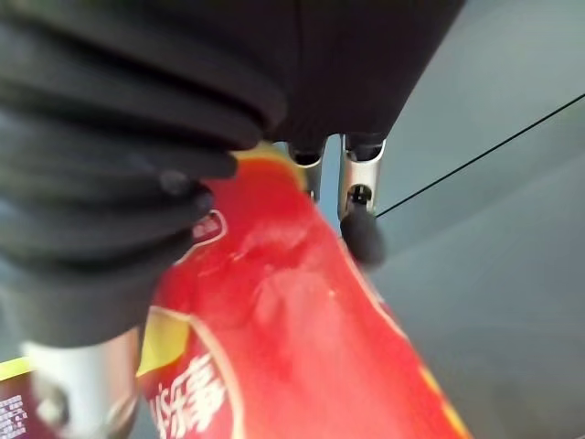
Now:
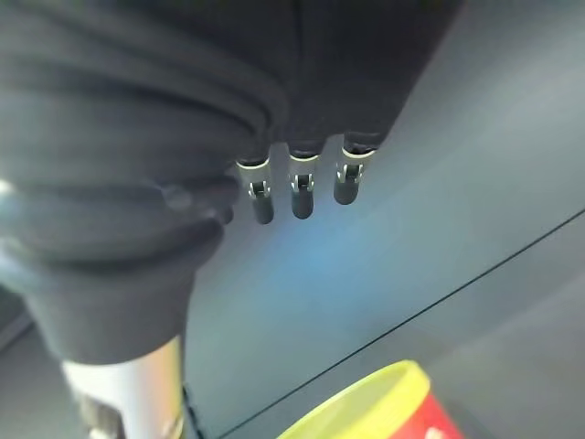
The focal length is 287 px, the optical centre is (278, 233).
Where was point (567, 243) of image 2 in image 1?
[540, 147]
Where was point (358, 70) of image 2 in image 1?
on the gripper
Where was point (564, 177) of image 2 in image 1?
[546, 82]
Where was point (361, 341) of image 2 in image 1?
hidden
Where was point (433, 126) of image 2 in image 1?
hidden
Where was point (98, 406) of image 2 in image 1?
moved
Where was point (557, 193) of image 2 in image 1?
[537, 97]
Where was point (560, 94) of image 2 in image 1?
out of view
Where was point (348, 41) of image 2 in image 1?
on the gripper
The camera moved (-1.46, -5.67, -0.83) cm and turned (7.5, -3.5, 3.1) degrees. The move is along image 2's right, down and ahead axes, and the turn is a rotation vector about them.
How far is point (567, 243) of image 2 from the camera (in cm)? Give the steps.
Same point in image 1: (540, 147)
Lens distortion: small
With the camera's turn undone = (540, 147) rotated by (-7.5, 3.5, -3.1) degrees = (560, 168)
Parallax in y = 168 − 243 = -75 px
Pixels from centre = 168 − 233 = -65 px
Depth = (focal length × move down − pixels from centre × move ahead) / parallax = (287 × (-5.67) − (-65) × (-0.83)) / (-75) = (-1627.29 − 53.95) / (-75) = -1681.24 / (-75) = 22.4 cm
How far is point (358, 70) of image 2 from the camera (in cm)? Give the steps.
Same point in image 1: it moves with the camera, so can't triangulate
Estimated depth ≈ 6.5 cm
